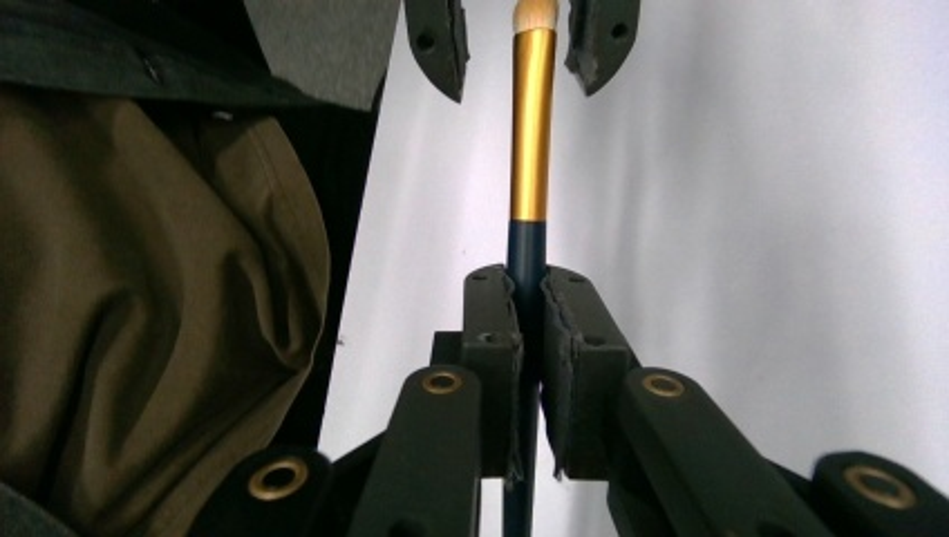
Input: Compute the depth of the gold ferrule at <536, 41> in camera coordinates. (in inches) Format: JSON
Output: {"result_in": 3.1}
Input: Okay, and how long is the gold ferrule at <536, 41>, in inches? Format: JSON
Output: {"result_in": 1.2}
